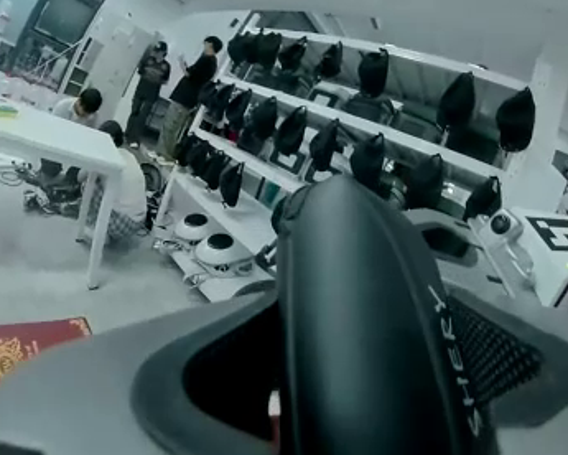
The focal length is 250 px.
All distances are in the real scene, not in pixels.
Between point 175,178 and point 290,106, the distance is 108 centimetres.
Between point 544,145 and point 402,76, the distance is 94 centimetres.
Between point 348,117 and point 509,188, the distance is 79 centimetres.
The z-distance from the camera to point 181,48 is 379 centimetres.
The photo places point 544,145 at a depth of 81 centimetres.
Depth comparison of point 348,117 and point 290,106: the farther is point 290,106.
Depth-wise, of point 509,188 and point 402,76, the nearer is point 509,188.
